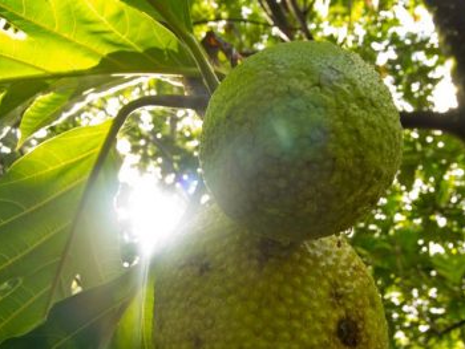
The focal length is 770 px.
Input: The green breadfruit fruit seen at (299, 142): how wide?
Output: 14.0 cm
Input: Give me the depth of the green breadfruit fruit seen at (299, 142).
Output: 51.8 cm
